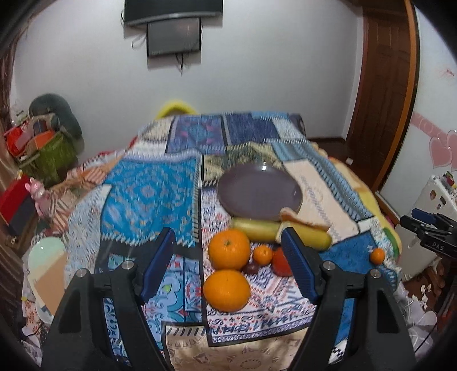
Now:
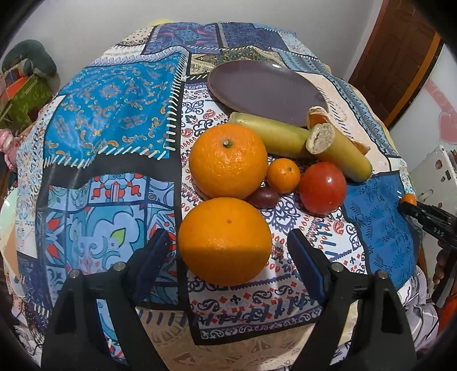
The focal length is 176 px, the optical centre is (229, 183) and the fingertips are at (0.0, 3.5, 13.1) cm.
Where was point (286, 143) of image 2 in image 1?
[264, 236]
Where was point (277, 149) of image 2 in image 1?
[259, 239]
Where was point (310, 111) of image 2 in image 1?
[280, 212]
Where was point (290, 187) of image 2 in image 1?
[265, 262]
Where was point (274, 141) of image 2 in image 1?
[256, 235]
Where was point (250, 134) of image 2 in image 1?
[239, 236]
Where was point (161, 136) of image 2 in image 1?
[189, 231]
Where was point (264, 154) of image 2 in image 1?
[248, 246]
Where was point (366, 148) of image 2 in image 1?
[325, 227]
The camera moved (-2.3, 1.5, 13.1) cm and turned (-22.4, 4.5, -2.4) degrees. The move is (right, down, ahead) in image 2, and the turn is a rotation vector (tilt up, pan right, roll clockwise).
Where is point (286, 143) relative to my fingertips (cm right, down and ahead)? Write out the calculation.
In image 1: (264, 236)
Lens distortion: small
With the camera's turn undone = (264, 236) rotated by (22.4, -4.5, 2.4) degrees = (248, 166)
Parallax in x = 248 - 286 = -38 px
Pixels from centre = 248 - 229 = 19 px
Depth = (focal length * move right - pixels from centre * move ahead) / parallax = (176 * (-2.3) - 19 * 13.1) / (-38) = (-404.8 - 248.9) / (-38) = -653.7 / (-38) = 17.2 cm
Right of the camera ~ 5.9 cm
Down from the camera ~ -4.1 cm
Offset = (right, down, depth) - fingertips = (5.9, -4.1, 17.2) - (0.0, 3.5, 13.1) = (5.9, -7.6, 4.1) cm
Between the fingers? no
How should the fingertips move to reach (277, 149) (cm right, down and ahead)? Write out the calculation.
In image 1: (259, 239)
Lens distortion: small
With the camera's turn undone = (259, 239) rotated by (22.4, -4.5, 2.4) degrees = (243, 169)
Parallax in x = 243 - 277 = -34 px
Pixels from centre = 243 - 229 = 14 px
Depth = (focal length * move right - pixels from centre * move ahead) / parallax = (176 * (-2.3) - 14 * 13.1) / (-34) = (-404.8 - 183.4) / (-34) = -588.2 / (-34) = 17.3 cm
Right of the camera ~ 4.9 cm
Down from the camera ~ -3.5 cm
Offset = (right, down, depth) - fingertips = (4.9, -3.5, 17.3) - (0.0, 3.5, 13.1) = (4.9, -7.0, 4.2) cm
Between the fingers? no
